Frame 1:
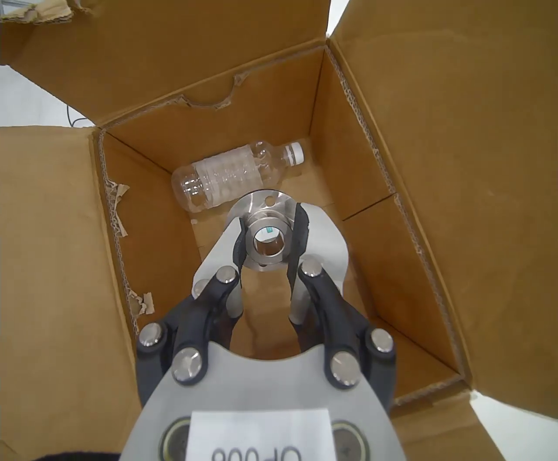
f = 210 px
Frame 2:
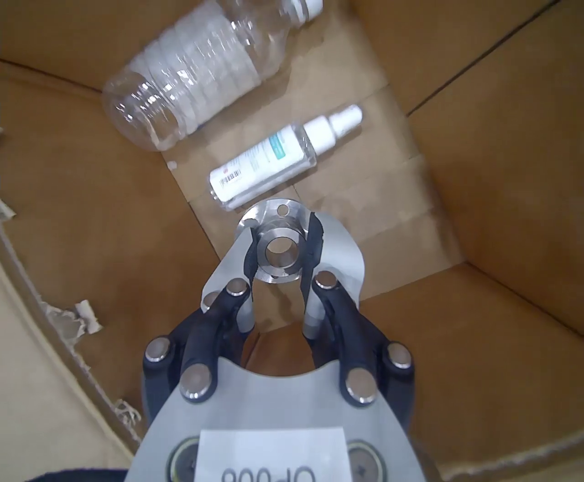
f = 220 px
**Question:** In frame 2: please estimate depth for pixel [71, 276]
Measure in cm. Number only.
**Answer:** 11.7

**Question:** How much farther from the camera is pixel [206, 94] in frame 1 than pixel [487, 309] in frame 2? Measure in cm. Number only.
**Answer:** 5.9

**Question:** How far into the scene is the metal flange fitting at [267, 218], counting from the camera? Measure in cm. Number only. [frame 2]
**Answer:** 13.1

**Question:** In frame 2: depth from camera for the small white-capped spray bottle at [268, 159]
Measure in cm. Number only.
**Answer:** 17.2

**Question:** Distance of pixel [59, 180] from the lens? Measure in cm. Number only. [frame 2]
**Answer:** 12.8

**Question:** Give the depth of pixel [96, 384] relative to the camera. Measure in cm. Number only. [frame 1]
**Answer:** 14.6

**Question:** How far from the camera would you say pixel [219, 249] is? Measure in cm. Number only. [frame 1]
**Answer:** 10.6

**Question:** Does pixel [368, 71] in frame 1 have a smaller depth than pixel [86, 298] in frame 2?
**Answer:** No.

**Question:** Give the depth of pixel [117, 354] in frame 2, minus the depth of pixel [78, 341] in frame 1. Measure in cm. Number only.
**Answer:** -2.7

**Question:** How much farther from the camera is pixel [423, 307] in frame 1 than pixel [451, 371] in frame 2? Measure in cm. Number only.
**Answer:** 3.9

